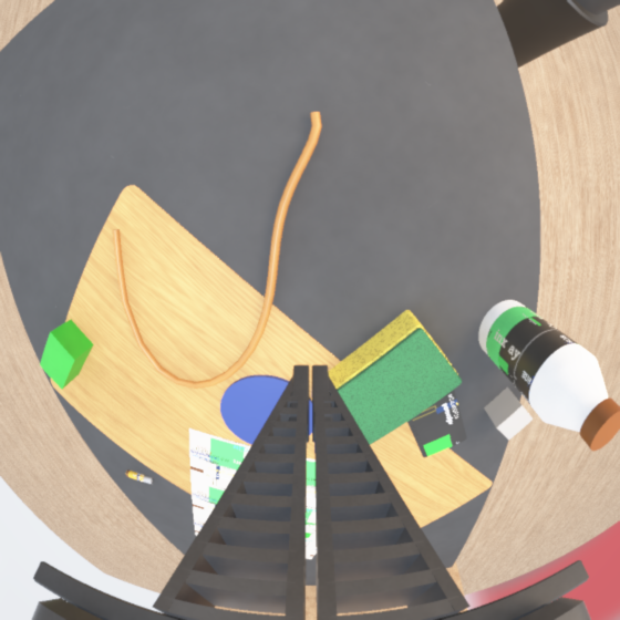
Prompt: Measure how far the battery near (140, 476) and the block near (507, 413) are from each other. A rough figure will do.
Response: 46 cm.

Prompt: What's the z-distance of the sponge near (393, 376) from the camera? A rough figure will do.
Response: 21 cm.

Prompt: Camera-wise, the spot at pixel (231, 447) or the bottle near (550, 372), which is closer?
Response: The bottle near (550, 372).

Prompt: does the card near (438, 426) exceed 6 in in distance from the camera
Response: Yes.

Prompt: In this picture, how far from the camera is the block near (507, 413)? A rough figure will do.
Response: 23 cm.

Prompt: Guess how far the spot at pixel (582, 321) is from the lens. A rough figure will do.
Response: 88 cm.

